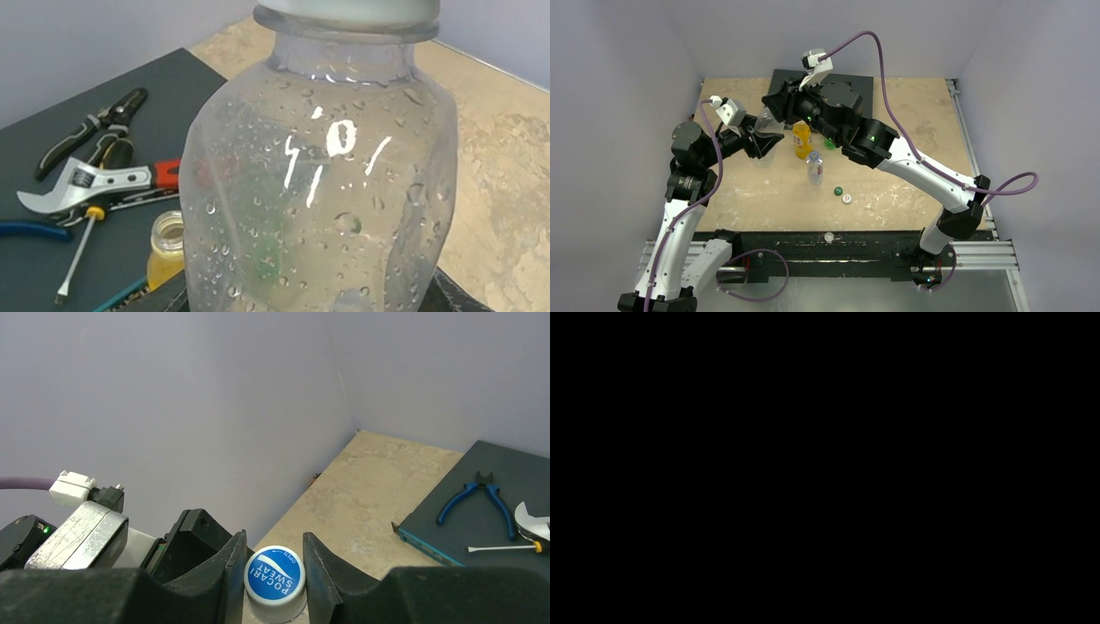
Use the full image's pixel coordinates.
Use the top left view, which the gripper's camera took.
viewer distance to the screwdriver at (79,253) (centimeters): 51.7
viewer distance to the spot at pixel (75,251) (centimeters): 52.8
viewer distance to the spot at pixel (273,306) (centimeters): 8.8
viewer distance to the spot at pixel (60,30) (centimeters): 66.8
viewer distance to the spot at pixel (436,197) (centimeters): 8.6
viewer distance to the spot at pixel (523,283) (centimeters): 53.6
